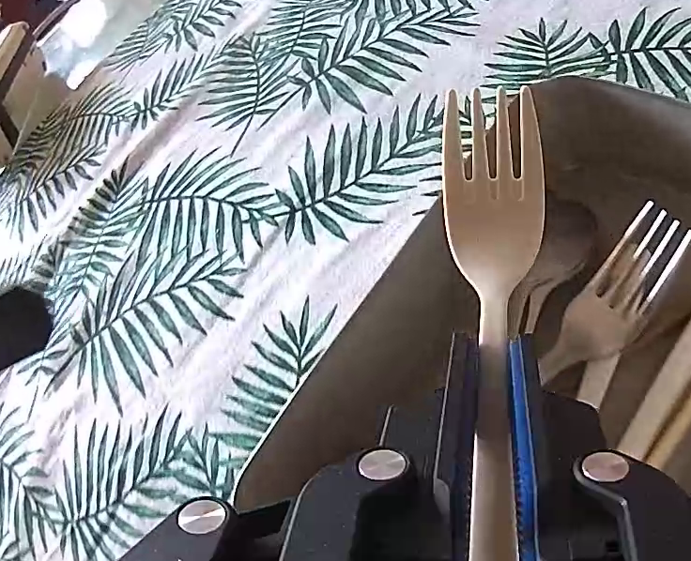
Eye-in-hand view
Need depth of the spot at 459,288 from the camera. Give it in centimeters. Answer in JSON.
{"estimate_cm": 22.0}
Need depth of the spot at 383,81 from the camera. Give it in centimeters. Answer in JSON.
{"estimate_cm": 32.6}
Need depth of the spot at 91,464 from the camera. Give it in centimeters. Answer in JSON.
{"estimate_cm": 27.3}
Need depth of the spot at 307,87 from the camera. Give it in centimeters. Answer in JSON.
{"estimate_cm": 35.0}
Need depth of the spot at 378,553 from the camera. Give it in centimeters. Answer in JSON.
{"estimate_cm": 7.4}
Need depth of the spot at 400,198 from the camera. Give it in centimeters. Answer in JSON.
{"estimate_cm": 27.6}
